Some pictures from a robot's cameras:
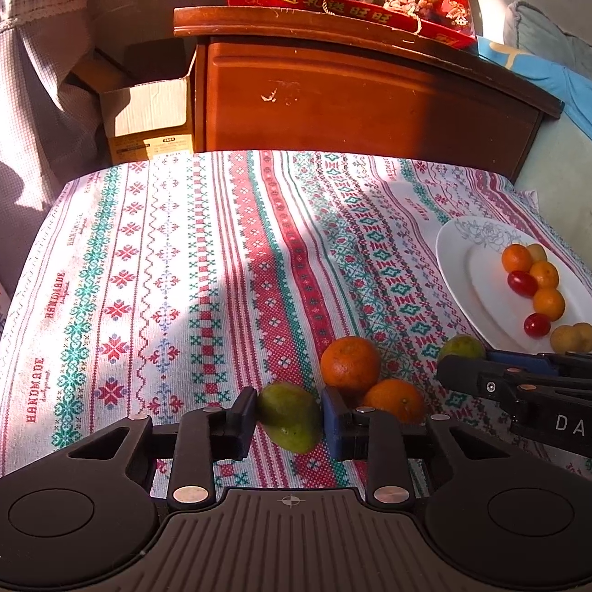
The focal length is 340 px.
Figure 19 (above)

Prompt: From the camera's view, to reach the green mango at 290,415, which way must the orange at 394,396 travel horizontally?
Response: left

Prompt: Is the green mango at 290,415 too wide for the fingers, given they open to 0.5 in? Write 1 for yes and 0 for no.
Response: 1

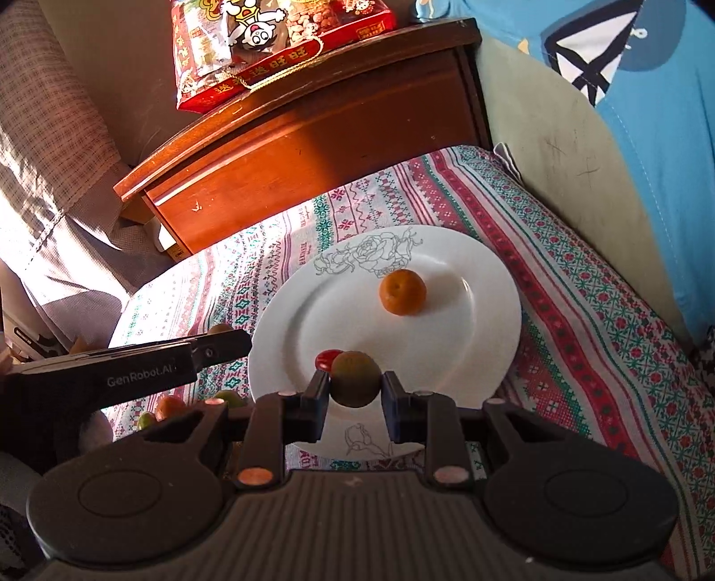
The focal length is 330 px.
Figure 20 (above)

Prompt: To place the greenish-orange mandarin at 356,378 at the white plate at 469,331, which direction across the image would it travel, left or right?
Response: right

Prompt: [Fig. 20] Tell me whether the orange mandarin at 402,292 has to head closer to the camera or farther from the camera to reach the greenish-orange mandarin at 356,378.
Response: closer

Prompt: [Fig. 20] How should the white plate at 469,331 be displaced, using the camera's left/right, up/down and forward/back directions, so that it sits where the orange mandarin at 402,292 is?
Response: 1.7 in left, 1.0 in up and 0.7 in forward

